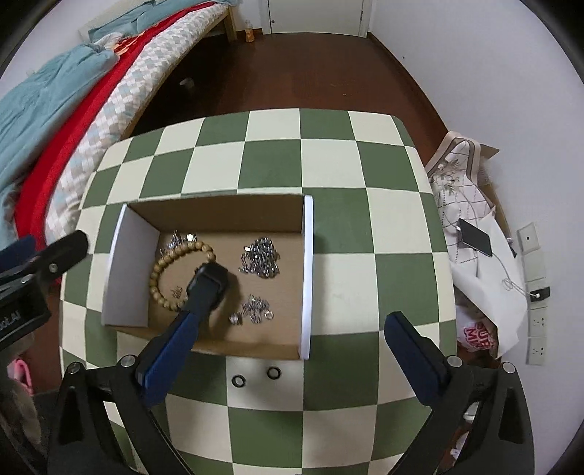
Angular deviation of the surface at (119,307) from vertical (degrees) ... 0
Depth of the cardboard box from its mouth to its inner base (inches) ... 2.8
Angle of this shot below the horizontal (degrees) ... 69
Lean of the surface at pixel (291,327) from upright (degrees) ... 89
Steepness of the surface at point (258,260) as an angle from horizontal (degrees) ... 11
